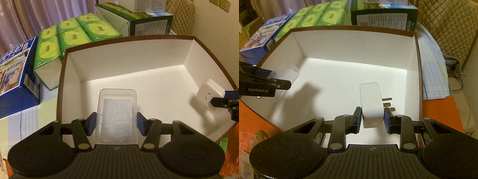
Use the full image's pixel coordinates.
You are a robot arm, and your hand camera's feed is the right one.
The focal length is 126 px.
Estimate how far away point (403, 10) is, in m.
0.313
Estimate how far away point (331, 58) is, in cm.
34.8
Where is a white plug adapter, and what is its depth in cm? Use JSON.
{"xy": [371, 103], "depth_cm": 13.0}
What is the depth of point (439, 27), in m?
0.502
